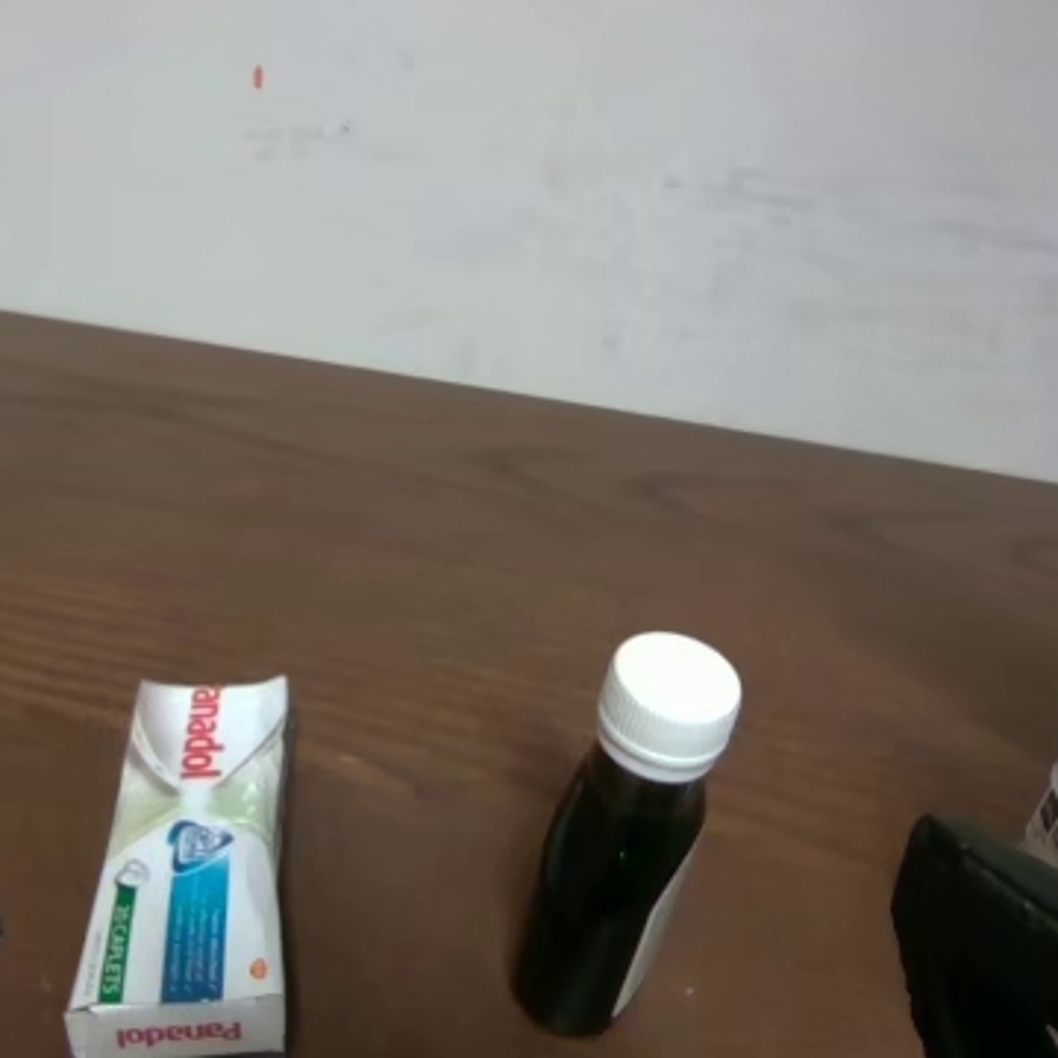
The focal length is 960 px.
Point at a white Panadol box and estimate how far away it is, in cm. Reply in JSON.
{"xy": [174, 997], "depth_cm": 22.4}
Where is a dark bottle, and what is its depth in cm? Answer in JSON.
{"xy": [627, 824], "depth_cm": 22.0}
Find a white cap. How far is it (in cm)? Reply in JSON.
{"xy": [671, 686], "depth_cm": 21.3}
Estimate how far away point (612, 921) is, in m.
0.234
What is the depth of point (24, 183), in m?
0.630
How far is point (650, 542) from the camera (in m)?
0.493
